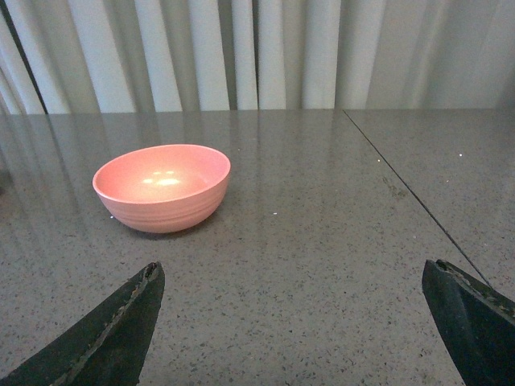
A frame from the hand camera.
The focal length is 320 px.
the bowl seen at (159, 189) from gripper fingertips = 31.8 cm
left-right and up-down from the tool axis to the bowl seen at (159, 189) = 12.8 cm left, 11.8 cm down
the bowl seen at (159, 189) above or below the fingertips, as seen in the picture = above
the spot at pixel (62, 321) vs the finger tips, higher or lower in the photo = lower
